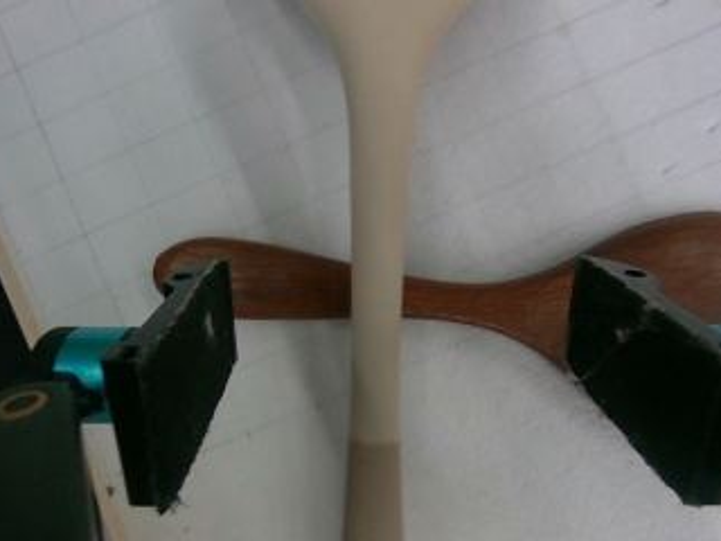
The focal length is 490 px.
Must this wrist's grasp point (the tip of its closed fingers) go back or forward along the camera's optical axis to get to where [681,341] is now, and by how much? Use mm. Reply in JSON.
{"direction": "back", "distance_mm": 42}

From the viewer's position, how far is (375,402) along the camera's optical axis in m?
0.128

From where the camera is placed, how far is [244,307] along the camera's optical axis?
5.61 inches

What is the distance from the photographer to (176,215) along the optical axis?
0.511ft

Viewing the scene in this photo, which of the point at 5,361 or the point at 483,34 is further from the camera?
the point at 5,361

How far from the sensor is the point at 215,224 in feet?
0.511

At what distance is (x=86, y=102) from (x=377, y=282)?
0.114 meters

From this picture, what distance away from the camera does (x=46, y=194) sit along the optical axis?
15.6 centimetres

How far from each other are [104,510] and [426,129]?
16.0cm

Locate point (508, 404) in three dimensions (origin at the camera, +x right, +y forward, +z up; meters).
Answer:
(0.047, 0.157, -0.043)

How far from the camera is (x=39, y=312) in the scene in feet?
0.512

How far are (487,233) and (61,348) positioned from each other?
12.1 cm

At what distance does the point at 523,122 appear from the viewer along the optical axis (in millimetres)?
155

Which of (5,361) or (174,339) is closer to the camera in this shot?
(174,339)

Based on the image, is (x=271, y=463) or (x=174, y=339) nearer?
(x=174, y=339)

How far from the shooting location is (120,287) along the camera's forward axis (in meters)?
0.156

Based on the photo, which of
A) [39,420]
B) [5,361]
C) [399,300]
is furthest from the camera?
[5,361]

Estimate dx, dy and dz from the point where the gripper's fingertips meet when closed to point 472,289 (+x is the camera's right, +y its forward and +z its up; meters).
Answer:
(0.026, 0.033, 0.001)

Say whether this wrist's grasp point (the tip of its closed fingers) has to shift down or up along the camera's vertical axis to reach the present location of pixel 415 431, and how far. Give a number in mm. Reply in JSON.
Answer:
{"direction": "down", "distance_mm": 45}

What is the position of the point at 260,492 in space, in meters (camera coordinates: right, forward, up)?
(-0.032, 0.156, -0.071)

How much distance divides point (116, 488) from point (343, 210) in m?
0.115

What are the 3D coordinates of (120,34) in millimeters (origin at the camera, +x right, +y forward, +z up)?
(-78, 156, 76)

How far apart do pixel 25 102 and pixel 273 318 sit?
4.28 inches

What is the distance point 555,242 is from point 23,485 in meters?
0.147

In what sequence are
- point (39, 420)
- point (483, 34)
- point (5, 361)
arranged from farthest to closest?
1. point (5, 361)
2. point (483, 34)
3. point (39, 420)

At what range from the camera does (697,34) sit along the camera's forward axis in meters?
0.155

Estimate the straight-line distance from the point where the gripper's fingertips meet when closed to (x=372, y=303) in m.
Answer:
0.013
